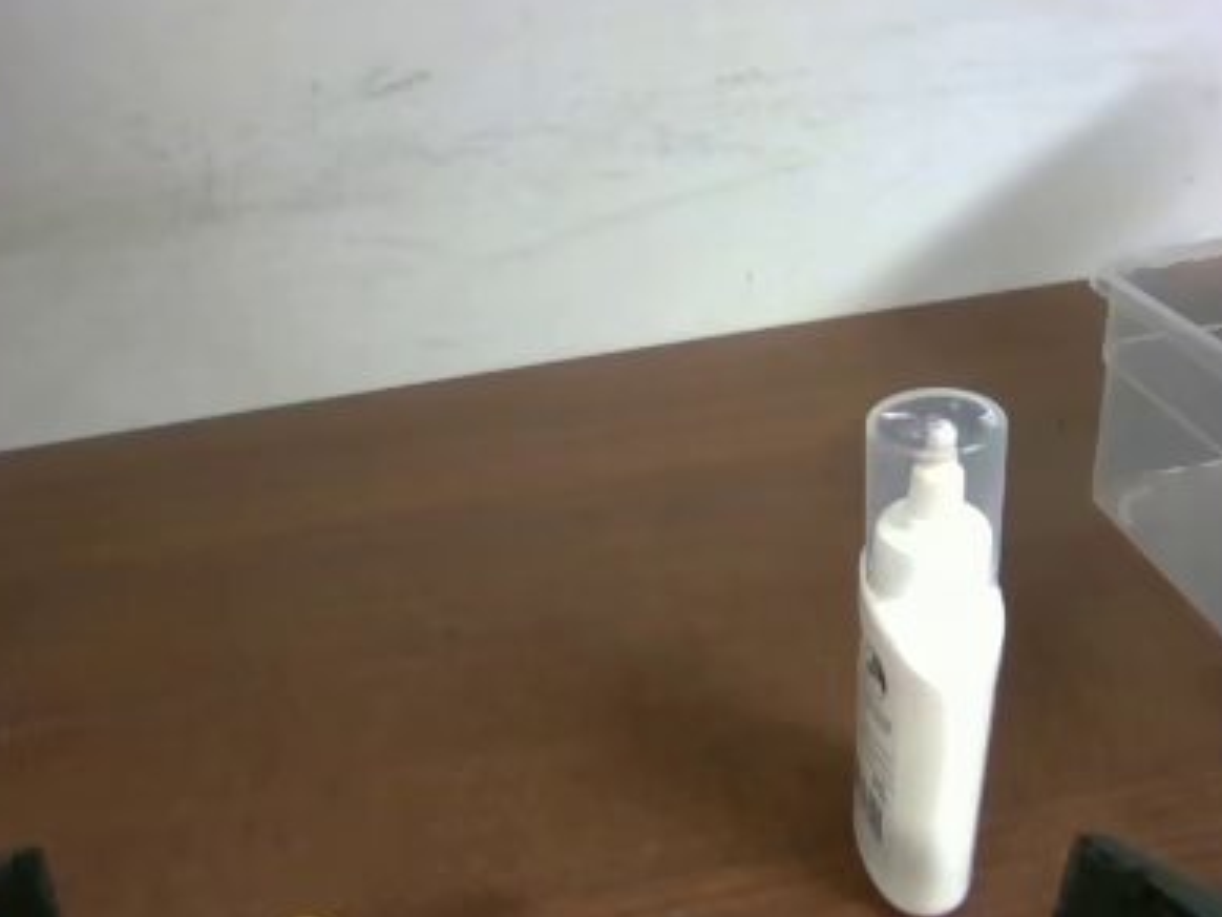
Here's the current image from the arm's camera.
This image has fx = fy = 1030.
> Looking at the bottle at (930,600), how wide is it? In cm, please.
roughly 3.0 centimetres
